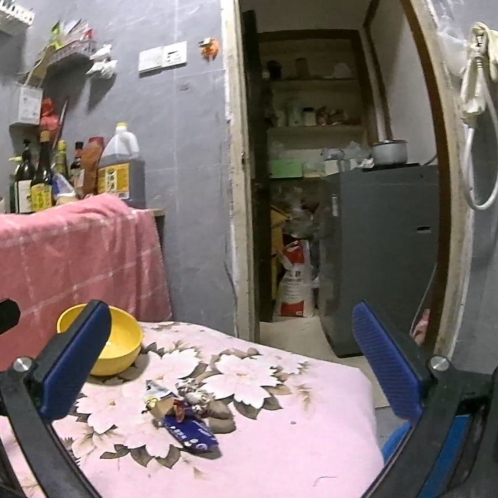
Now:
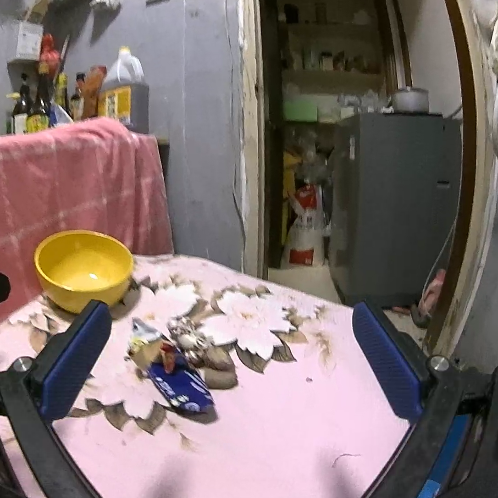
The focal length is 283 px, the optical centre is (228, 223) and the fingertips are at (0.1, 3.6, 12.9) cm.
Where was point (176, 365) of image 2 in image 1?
[186, 415]
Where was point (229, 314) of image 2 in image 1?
[225, 374]
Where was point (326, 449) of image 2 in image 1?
[309, 473]
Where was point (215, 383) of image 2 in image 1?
[218, 429]
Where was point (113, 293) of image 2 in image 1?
[127, 359]
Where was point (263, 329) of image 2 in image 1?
[255, 385]
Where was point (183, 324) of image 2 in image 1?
[189, 384]
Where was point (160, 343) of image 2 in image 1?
[171, 399]
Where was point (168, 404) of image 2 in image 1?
[182, 446]
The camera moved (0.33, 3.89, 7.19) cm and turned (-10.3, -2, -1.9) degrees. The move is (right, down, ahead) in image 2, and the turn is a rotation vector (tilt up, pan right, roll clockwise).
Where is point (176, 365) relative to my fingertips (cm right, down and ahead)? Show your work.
Same point in image 1: (186, 415)
Lens distortion: too large to triangulate
Estimated depth ~ 24.5 cm
Right of the camera ~ -5.0 cm
Down from the camera ~ 13.7 cm
Offset = (right, down, depth) - fingertips = (-5.0, 13.7, 24.5) - (0.1, 3.6, 12.9) = (-5.1, 10.1, 11.6) cm
Would the fingertips close on that exact spot? no
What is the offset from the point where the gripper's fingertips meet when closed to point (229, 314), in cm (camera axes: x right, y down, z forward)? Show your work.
Same point in image 1: (225, 374)
Lens distortion: too large to triangulate
Estimated depth ~ 32.5 cm
Right of the camera ~ 0.1 cm
Down from the camera ~ 10.8 cm
Offset = (right, down, depth) - fingertips = (0.1, 10.8, 32.5) - (0.1, 3.6, 12.9) = (0.0, 7.2, 19.6) cm
Would the fingertips close on that exact spot? no
